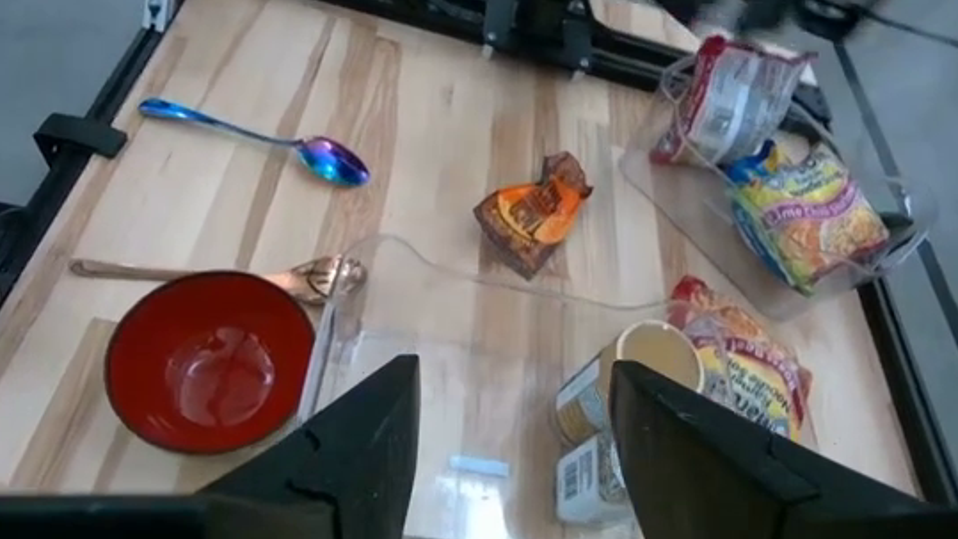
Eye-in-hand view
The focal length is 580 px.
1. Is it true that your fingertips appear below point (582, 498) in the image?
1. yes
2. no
2
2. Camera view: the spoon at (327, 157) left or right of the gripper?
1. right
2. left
2
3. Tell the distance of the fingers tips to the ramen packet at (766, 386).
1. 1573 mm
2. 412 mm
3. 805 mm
2
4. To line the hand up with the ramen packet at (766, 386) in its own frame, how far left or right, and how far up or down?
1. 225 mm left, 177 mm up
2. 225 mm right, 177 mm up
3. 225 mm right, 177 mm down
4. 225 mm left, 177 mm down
3
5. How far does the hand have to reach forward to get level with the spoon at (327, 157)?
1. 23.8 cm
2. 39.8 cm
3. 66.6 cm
2
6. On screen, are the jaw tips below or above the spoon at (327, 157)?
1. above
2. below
2
